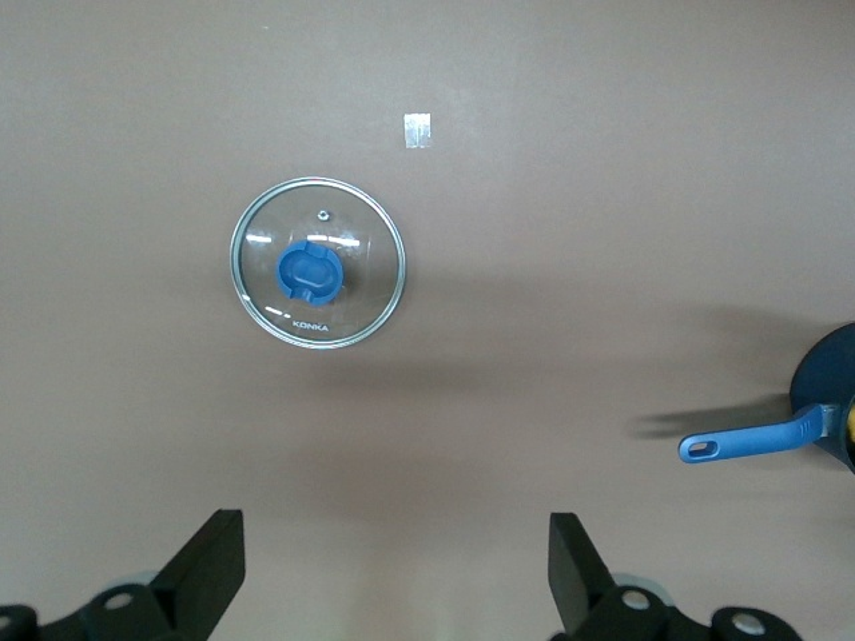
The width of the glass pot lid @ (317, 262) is 17.1 centimeters.
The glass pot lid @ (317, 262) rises 5.6 centimeters from the work surface.
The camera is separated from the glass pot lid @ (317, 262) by 46.7 centimeters.
